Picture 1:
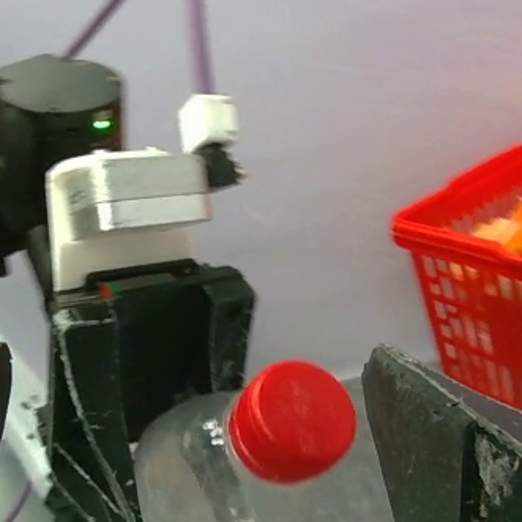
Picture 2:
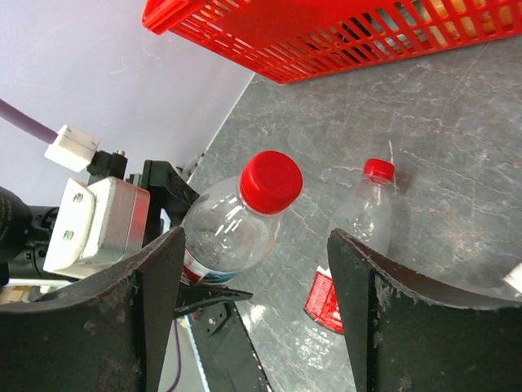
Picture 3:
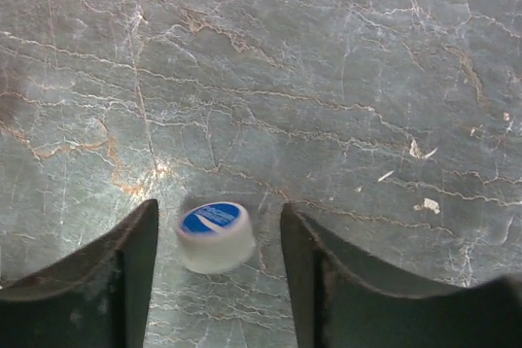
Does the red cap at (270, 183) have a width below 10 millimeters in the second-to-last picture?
No
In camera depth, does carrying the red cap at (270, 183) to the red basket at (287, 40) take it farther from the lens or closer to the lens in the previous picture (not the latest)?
Farther
